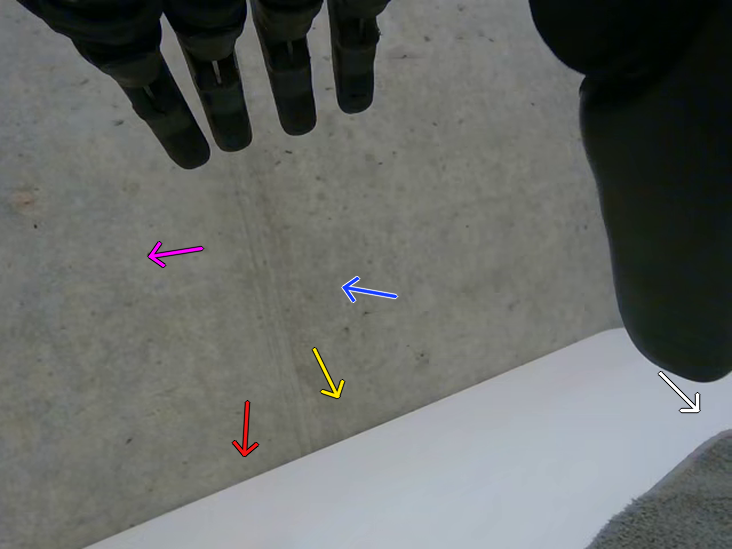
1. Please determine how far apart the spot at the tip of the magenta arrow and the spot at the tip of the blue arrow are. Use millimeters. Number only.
266
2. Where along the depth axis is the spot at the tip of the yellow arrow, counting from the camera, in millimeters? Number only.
651
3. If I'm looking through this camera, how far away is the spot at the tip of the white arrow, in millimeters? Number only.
524
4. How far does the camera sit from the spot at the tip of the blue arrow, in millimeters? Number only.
670
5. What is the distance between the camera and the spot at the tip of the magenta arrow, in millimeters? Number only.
564
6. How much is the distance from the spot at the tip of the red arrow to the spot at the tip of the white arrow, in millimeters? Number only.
560
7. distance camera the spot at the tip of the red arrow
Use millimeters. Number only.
591
